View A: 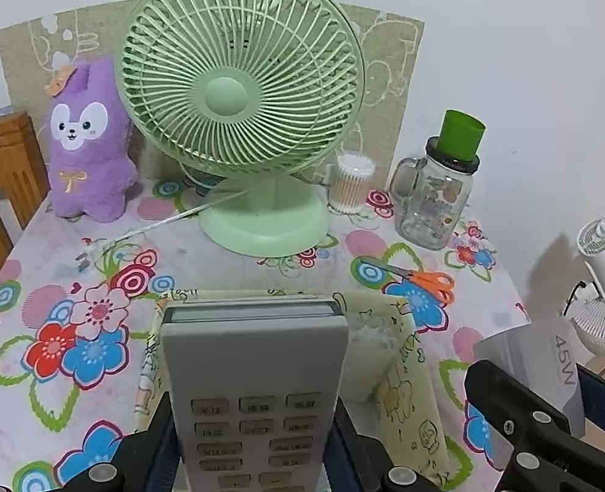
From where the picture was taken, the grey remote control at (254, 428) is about 9.1 cm away.
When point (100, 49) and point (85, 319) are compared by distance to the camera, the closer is point (85, 319).
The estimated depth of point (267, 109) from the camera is 28.9 cm.
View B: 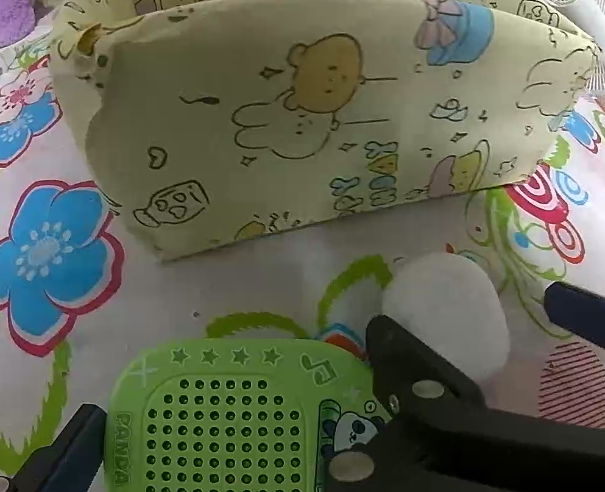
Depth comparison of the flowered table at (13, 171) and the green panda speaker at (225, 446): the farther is the flowered table.
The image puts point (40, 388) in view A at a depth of 27.6 cm.
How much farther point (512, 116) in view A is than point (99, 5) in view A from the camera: 16.5 cm.
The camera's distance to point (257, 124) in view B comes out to 9.4 cm.
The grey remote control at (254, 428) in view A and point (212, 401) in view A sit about 1.5 cm from each other.
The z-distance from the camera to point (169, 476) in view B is 8.8 cm.
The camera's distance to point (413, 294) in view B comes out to 12.4 cm.
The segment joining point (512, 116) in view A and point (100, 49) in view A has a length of 62.9 cm.
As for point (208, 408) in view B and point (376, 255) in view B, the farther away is point (376, 255) in view B.
